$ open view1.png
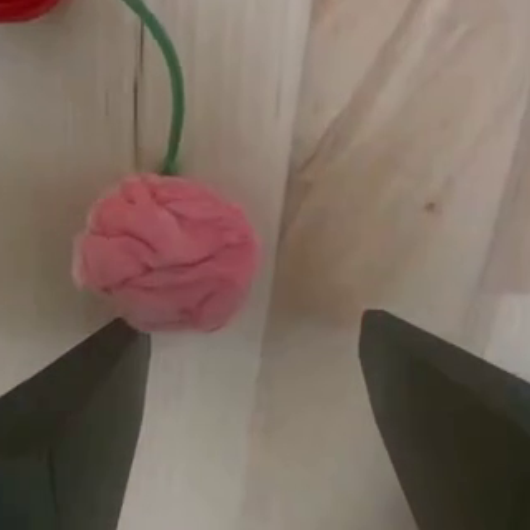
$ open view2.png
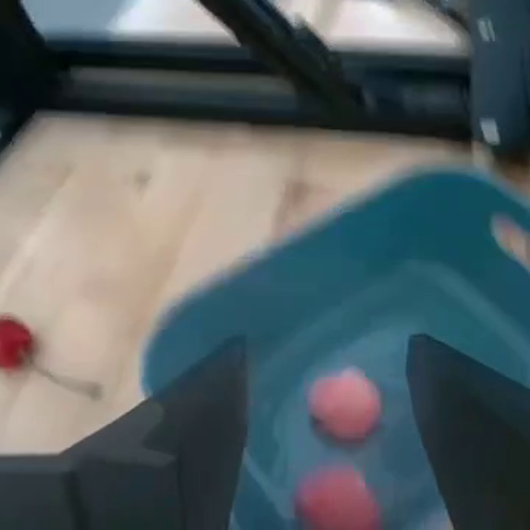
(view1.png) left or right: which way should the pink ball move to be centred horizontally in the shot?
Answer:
right
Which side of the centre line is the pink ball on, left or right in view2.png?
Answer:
right
